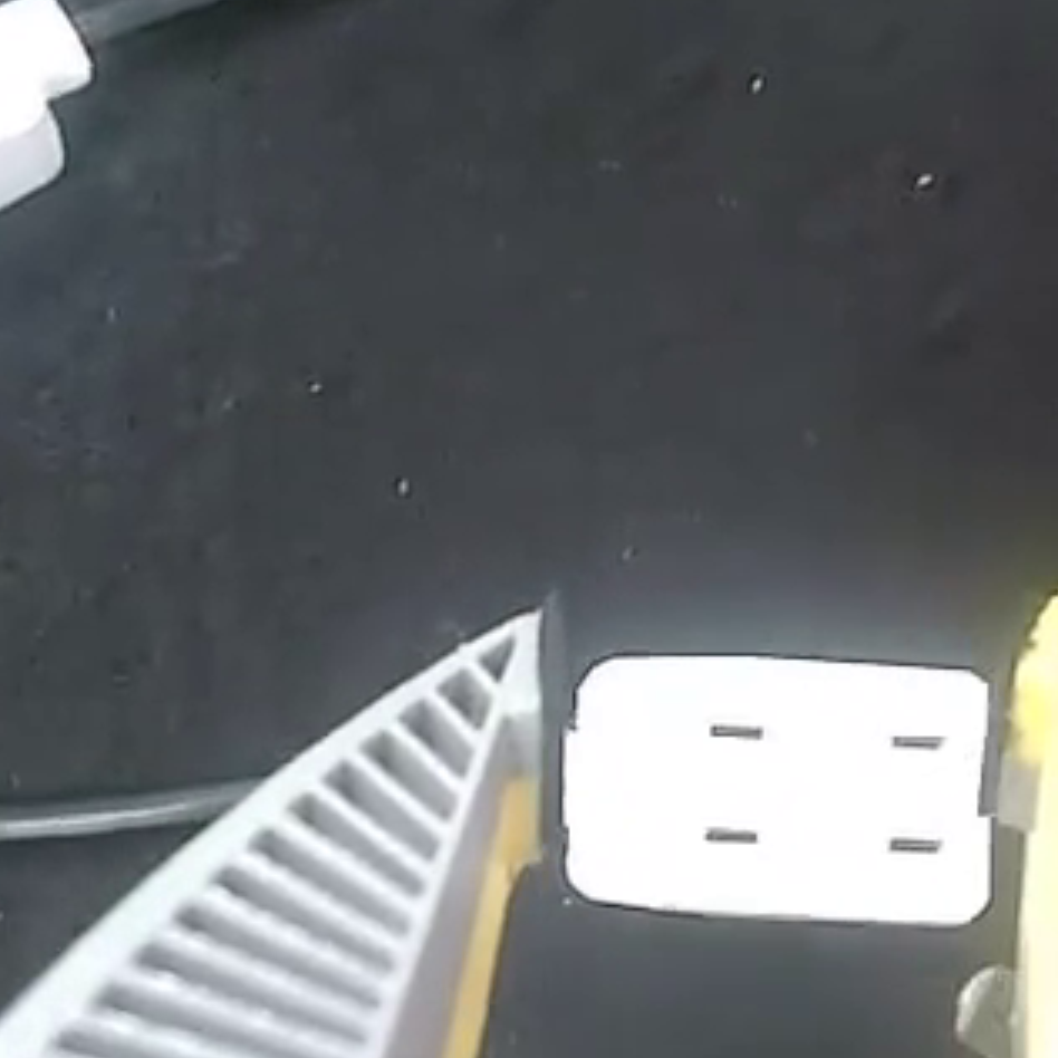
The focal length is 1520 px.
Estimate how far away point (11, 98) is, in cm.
18.8
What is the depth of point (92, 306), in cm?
19.8
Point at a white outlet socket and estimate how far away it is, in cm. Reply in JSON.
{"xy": [775, 795], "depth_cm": 17.9}
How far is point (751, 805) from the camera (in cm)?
17.8
